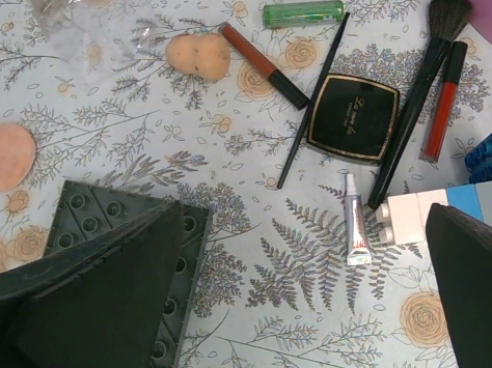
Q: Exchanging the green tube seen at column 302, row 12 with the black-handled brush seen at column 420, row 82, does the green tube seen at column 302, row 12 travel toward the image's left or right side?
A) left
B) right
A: B
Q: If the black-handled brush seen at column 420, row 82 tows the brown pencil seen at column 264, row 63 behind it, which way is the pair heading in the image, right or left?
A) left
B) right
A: B
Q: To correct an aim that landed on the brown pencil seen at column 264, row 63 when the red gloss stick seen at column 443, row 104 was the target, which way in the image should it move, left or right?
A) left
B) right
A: B
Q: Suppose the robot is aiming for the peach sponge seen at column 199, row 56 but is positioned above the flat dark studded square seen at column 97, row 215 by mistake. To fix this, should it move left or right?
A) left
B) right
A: B
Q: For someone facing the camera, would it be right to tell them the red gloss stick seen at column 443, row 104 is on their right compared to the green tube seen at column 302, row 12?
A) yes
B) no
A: B
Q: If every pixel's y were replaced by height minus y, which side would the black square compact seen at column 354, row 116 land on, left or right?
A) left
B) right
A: B
